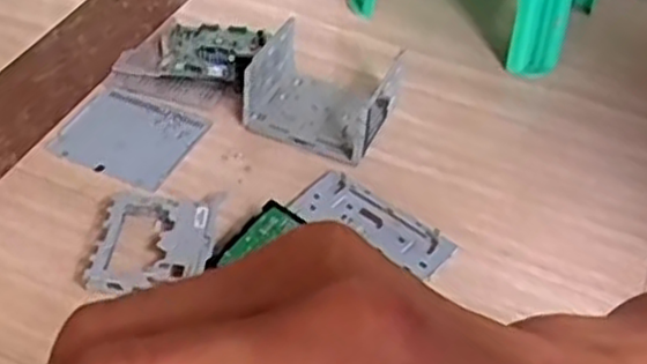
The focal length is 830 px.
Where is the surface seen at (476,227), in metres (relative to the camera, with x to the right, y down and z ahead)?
(0.187, 0.055, 1.024)

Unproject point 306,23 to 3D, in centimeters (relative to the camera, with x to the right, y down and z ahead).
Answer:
(-2.6, -23.9, 125.2)

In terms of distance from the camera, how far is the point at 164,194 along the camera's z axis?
99.4cm

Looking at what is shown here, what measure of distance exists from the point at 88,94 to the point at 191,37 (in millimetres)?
171

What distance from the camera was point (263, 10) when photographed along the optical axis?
51.75 inches

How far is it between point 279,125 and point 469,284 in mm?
336

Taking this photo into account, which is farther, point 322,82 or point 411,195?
point 322,82

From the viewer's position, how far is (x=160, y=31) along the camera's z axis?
3.914ft

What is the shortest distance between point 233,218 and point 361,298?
878 mm

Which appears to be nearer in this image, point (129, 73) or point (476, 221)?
point (476, 221)

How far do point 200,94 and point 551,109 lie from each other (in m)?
0.484

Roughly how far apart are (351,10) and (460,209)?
15.79 inches

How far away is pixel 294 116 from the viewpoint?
1123 mm

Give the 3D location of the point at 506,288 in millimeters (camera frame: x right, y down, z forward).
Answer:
(208, 122, 955)

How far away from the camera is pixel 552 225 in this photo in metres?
1.029

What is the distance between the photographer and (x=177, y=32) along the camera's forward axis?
119.5 centimetres

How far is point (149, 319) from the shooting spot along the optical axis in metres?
0.160

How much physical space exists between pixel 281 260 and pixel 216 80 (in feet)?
3.264

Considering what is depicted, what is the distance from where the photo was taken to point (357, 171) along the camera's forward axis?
3.437ft

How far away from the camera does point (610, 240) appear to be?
3.271ft

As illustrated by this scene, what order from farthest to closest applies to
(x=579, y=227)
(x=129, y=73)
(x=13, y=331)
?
(x=129, y=73) → (x=579, y=227) → (x=13, y=331)

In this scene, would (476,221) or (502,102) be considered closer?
(476,221)

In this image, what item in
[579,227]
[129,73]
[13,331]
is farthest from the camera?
[129,73]
